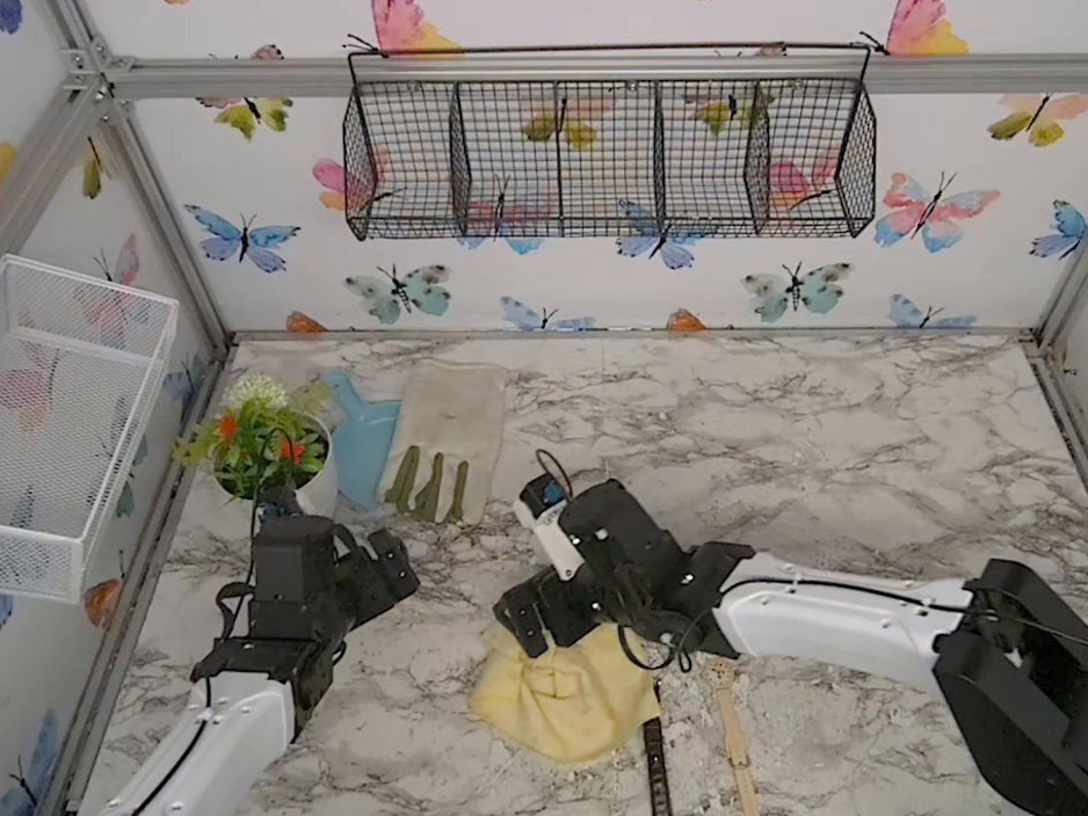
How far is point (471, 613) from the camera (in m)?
0.96
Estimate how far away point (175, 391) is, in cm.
118.1
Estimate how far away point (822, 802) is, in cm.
84.2
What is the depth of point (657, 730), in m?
0.87
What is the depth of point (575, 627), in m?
0.79
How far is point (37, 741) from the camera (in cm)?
88.9
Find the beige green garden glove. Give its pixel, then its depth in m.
(450, 413), 1.119 m
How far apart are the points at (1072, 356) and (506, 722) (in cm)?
93.4
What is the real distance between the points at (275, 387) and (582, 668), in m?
0.45
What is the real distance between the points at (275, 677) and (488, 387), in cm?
60.7
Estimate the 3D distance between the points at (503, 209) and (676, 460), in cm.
38.8
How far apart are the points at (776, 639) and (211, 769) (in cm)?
37.0
